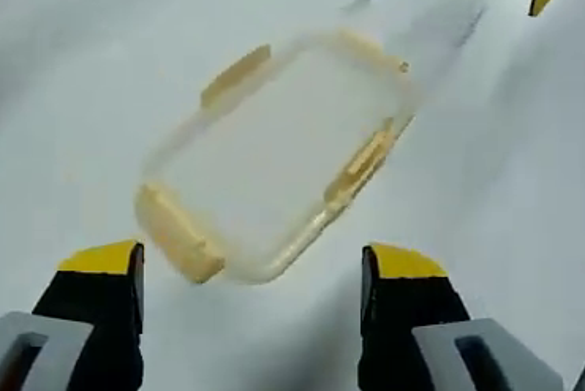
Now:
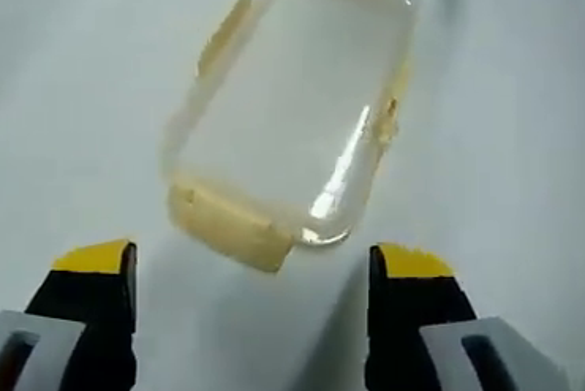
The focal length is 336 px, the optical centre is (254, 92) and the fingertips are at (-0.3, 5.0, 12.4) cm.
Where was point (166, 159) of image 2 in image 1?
[150, 164]
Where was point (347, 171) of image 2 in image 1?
[292, 220]
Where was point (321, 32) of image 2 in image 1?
[322, 98]
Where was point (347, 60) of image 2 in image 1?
[334, 127]
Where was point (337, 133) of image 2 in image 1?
[298, 187]
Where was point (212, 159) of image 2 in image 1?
[185, 176]
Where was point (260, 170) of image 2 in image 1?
[221, 197]
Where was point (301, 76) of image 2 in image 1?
[287, 130]
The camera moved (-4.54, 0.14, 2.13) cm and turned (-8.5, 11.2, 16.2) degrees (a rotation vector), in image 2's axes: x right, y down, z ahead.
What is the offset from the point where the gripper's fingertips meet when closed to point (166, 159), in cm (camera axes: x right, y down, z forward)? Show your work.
In image 1: (150, 164)
Lens distortion: small
With the camera's turn undone = (150, 164) rotated by (8.5, -11.2, -16.2) degrees = (97, 154)
Disparity in x = 97 - 166 = -69 px
Pixels from centre = 97 - 254 = -157 px
Depth = (focal length × move right - pixels from centre × move ahead) / disparity = (336 × (-4.54) - (-157) × 2.13) / (-69) = (-1525.44 - (-334.41)) / (-69) = -1191.03 / (-69) = 17.3 cm
Right of the camera ≈ -4.7 cm
Down from the camera ≈ 3.6 cm
Offset = (right, down, depth) - fingertips = (-4.7, 3.6, 17.3) - (-0.3, 5.0, 12.4) = (-4.4, -1.4, 4.9) cm
Would the fingertips close on that exact spot? no
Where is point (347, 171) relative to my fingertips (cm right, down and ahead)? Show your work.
In image 1: (292, 220)
Lens distortion: small
With the camera's turn undone = (292, 220) rotated by (8.5, -11.2, -16.2) degrees = (252, 159)
Disparity in x = 252 - 347 = -95 px
Pixels from centre = 252 - 254 = -2 px
Depth = (focal length × move right - pixels from centre × move ahead) / disparity = (336 × (-4.54) - (-2) × 2.13) / (-95) = (-1525.44 - (-4.26)) / (-95) = -1521.18 / (-95) = 16.0 cm
Right of the camera ≈ 4.7 cm
Down from the camera ≈ 4.0 cm
Offset = (right, down, depth) - fingertips = (4.7, 4.0, 16.0) - (-0.3, 5.0, 12.4) = (5.0, -1.0, 3.6) cm
Would the fingertips close on that exact spot? no
